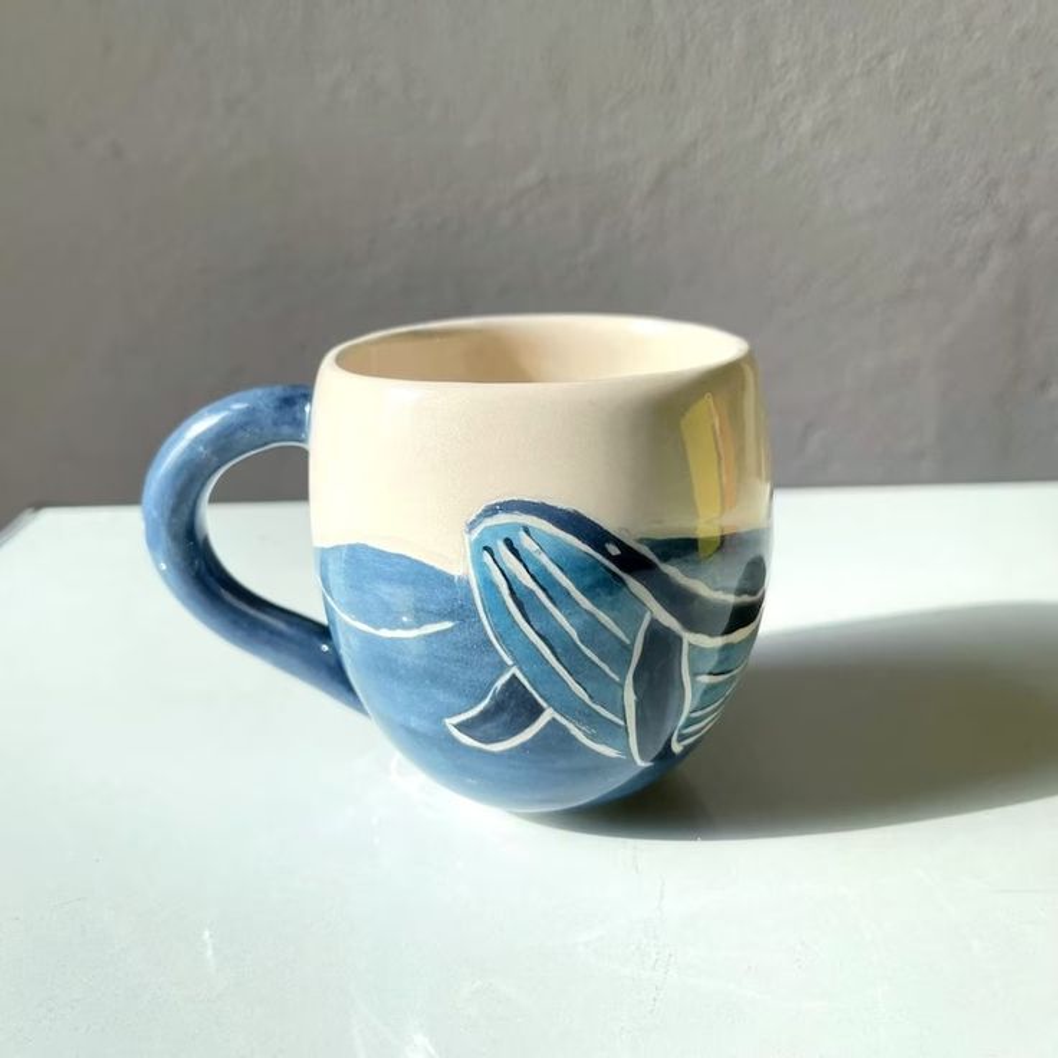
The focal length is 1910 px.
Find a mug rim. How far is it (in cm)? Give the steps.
Position in the image: (638, 325)
Edges: (324, 360), (751, 347)
Apparent size = sqrt((751 - 324)^2 + (360 - 347)^2) = 427 px
True size: about 8.7 cm
Distance = focal length * true size / apparent size = 1910 * 8.7 / 427 = 38.9 cm
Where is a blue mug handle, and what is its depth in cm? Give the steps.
Position in the image: (194, 546)
Edges: (203, 408), (283, 670)
Apparent size = sqrt((283 - 203)^2 + (670 - 408)^2) = 274 px
True size: about 5.4 cm
Distance = focal length * true size / apparent size = 1910 * 5.4 / 274 = 37.6 cm
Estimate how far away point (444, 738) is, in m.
0.351
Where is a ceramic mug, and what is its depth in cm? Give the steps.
Position in the image: (506, 544)
Edges: (144, 505), (765, 569)
Apparent size = sqrt((765 - 144)^2 + (569 - 505)^2) = 624 px
True size: about 11.2 cm
Distance = focal length * true size / apparent size = 1910 * 11.2 / 624 = 34.3 cm
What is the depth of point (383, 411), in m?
0.339
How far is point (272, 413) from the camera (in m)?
0.371
